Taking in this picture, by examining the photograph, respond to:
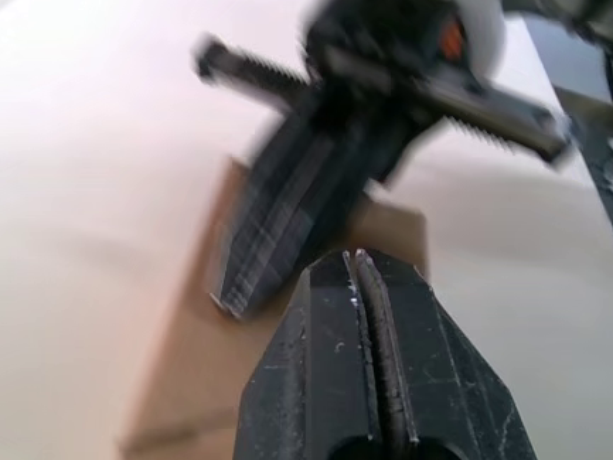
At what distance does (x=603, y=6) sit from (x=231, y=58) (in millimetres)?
168

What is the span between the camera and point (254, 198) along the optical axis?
0.498ft

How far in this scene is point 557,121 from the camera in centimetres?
15.0

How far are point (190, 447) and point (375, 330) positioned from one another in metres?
0.07

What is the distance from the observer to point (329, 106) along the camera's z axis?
0.16 metres

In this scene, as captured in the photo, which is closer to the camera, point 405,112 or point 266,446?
point 266,446

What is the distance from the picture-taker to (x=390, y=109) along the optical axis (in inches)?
6.31

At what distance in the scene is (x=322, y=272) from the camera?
81 mm

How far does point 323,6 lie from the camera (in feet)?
0.50

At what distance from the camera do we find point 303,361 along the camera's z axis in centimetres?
6.7

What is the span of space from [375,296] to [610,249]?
0.28m

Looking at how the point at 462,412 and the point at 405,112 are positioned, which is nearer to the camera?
the point at 462,412

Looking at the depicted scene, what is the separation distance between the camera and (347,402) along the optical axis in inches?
2.37

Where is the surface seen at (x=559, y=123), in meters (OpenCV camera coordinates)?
(0.069, -0.029, 0.151)

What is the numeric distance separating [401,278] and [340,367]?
0.02m

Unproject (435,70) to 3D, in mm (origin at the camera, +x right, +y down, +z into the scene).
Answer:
(35, -44, 151)

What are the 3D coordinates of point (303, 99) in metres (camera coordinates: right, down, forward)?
(-0.001, -0.039, 0.164)

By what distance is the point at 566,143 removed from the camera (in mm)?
151

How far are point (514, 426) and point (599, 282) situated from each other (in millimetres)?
256

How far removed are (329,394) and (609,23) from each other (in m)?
0.25
